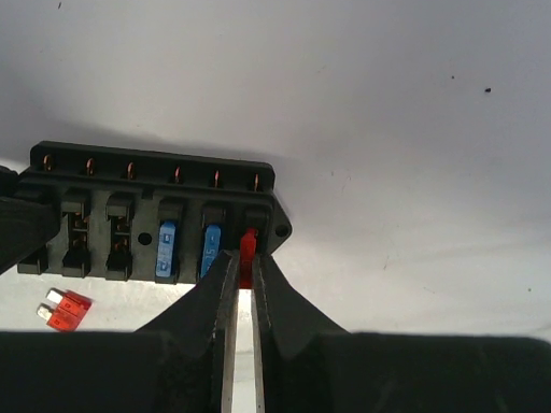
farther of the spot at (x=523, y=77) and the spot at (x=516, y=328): spot at (x=516, y=328)
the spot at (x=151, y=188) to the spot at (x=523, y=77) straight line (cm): 15.4
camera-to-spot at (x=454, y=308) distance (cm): 20.8
